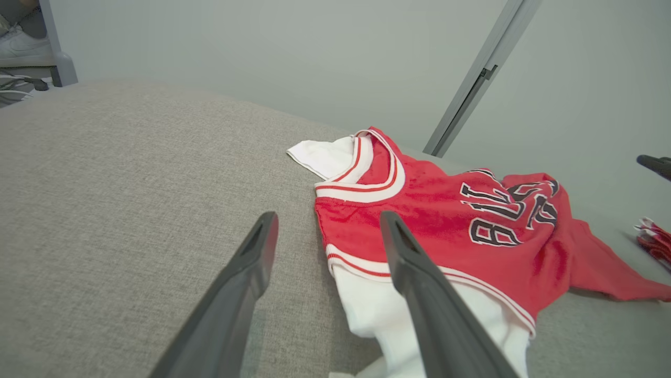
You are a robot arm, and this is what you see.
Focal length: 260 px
- the spot at pixel (404, 268) to the garment at (445, 209) dist (millimeters): 177
- straight-line distance the spot at pixel (52, 98) to the spot at pixel (510, 214) (millimeters): 490
- distance the spot at pixel (434, 226) to the spot at pixel (155, 112) (millimeters): 314
- estimated depth of the spot at pixel (52, 98) (millimeters): 256
